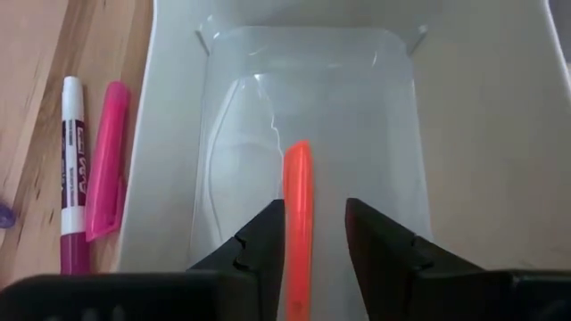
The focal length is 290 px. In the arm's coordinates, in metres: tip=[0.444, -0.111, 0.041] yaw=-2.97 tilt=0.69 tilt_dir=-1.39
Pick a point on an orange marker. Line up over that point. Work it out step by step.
Orange marker: pixel (297, 214)
Where the gripper would land: (316, 219)
Gap right in the picture: about -0.008 m
Gap up in the picture: about 0.001 m
Picture right, in the arm's axes = (cos(yaw), sin(yaw)) = (cos(-2.97), sin(-2.97)) = (-0.985, -0.171)
Picture up, in the arm's axes = (-sin(yaw), cos(yaw)) = (0.171, -0.985)
Move = gap right * picture right + gap up * picture up = -0.008 * (-0.985, -0.171) + 0.001 * (0.171, -0.985) = (0.008, 0.000) m
New position = tip + move = (0.444, -0.111) + (0.008, 0.000) = (0.452, -0.111) m
Distance to move = sqrt(0.008^2 + 0.000^2) = 0.008 m
Lined up before moving (within 0.02 m)? 0.008 < 0.02, so yes
